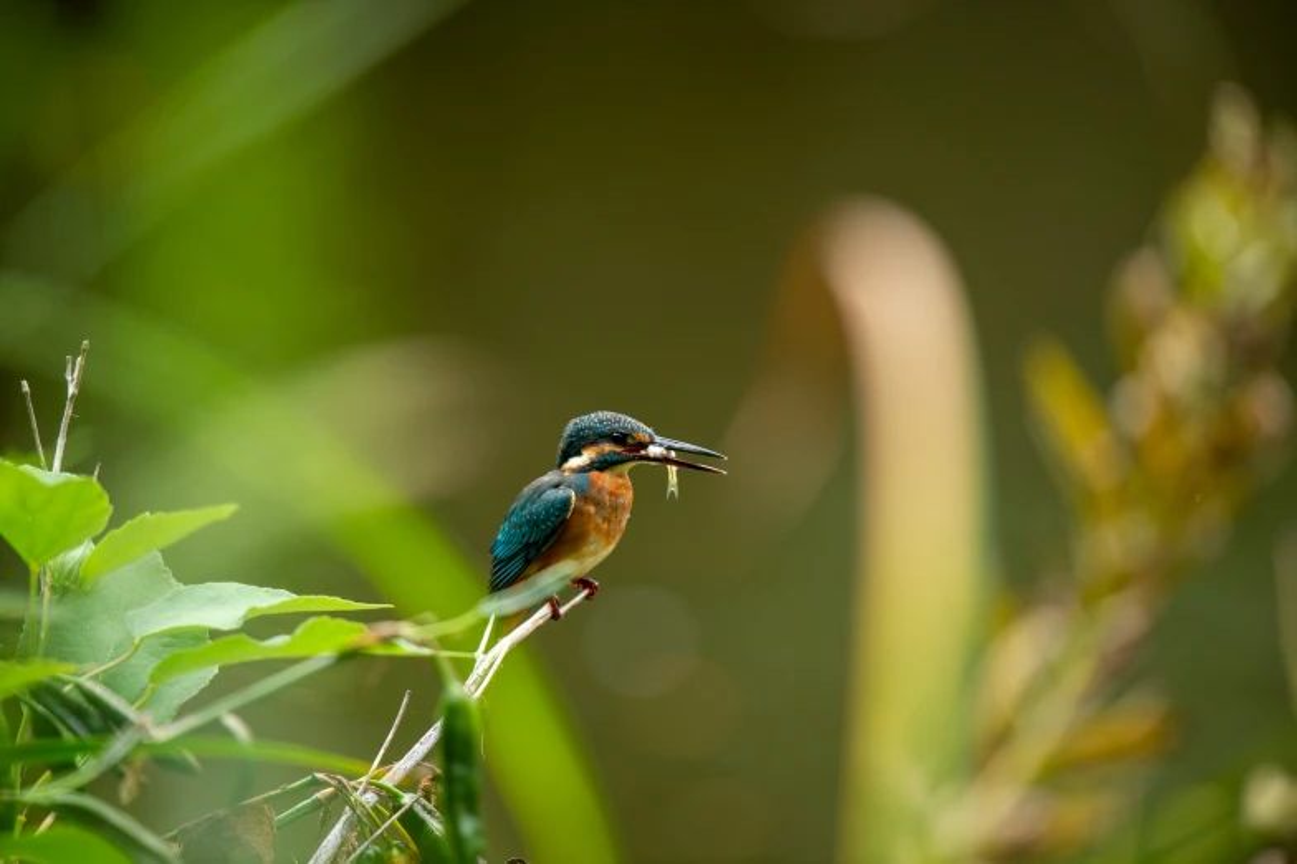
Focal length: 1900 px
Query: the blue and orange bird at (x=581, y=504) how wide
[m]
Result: 0.048 m
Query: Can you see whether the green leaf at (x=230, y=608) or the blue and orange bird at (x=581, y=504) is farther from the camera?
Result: the blue and orange bird
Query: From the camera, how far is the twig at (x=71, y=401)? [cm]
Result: 73.2 cm
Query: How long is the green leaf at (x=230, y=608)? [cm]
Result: 9.0 cm
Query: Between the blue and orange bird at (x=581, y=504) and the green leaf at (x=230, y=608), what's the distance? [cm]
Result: 28.4 cm
